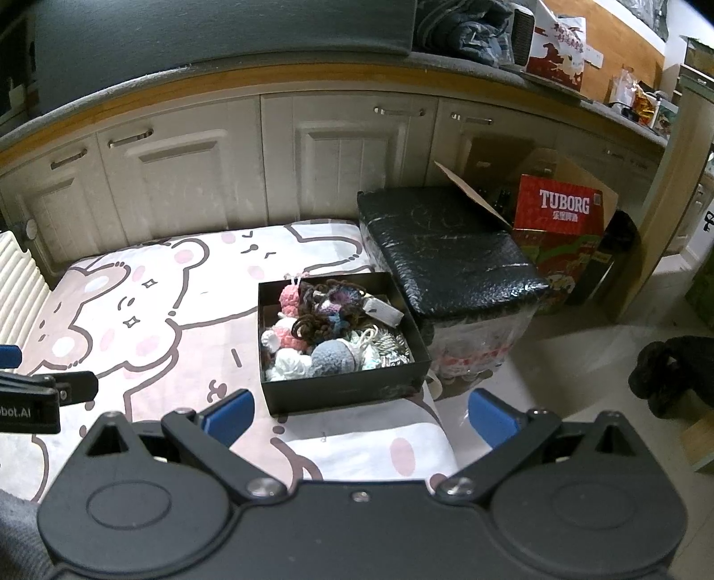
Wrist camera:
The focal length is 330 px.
Roughly how much farther back than point 496,348 is point 296,206 in millimeters? Just the number.
Answer:
134
Roughly how much farther back than point 316,65 is point 586,222 in millimeters? Just the number.
Answer:
140
Could you work out the distance between point 467,55 and point 218,146 in millimeters? Just the number.
Answer:
561
From the camera, how far is point 218,146 in millimeters? Just the number.
Answer:
540
Find the distance between point 467,55 and the camera. [millimeters] Just the number.
Answer:
546
what is distance between point 296,206 and point 155,157
[millimeters] Just the number.
Answer:
327
Give the depth of point 155,157 relative to the camera. [millimeters] Just the number.
Answer:
511
